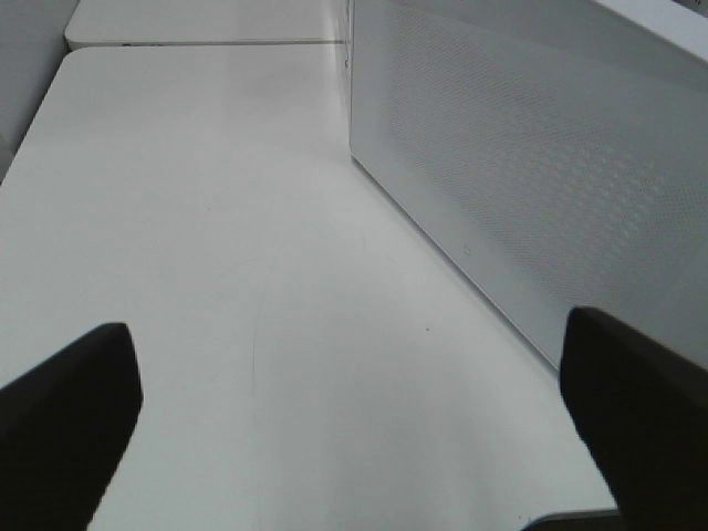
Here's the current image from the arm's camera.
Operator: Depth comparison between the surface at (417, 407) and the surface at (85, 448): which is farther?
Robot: The surface at (417, 407).
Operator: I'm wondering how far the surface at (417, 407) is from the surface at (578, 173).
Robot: 19.7 centimeters.
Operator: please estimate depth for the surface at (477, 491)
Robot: 35.9 centimeters.
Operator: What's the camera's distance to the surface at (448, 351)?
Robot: 42.7 centimeters.
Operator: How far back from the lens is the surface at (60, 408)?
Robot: 9.0 centimeters.
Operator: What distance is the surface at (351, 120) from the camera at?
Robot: 54.1 centimeters.
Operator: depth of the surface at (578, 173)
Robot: 31.6 centimeters.
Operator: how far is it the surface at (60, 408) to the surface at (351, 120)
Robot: 47.6 centimeters.
